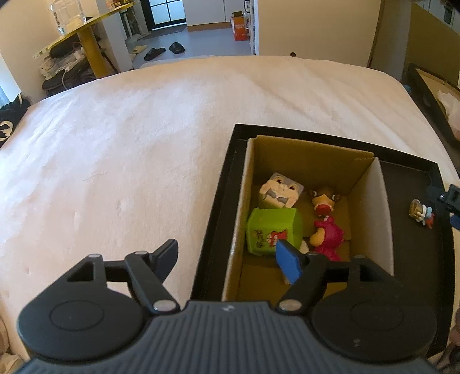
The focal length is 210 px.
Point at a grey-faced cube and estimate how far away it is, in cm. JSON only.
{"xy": [280, 191], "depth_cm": 25.1}
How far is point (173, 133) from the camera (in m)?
0.400
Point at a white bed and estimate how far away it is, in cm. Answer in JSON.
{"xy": [129, 144], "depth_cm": 39.9}
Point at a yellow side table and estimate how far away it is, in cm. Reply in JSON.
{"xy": [86, 37], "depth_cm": 63.9}
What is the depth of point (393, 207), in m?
0.273
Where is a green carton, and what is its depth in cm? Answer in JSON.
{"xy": [270, 230], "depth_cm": 21.1}
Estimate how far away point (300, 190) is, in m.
0.253
